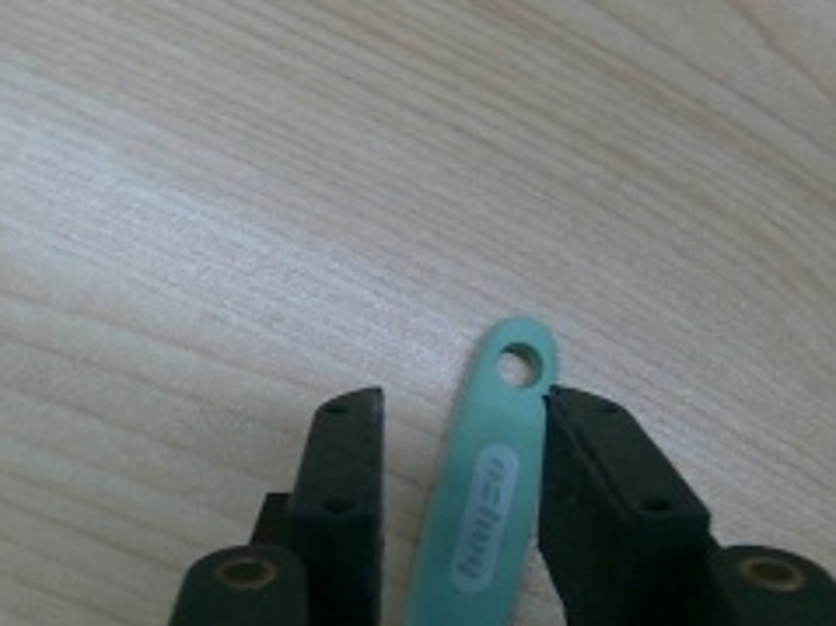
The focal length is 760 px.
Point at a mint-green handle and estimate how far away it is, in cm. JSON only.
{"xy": [480, 508], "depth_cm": 11.6}
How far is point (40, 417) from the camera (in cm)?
13.0
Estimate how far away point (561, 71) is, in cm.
13.7
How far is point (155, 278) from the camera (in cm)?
13.2
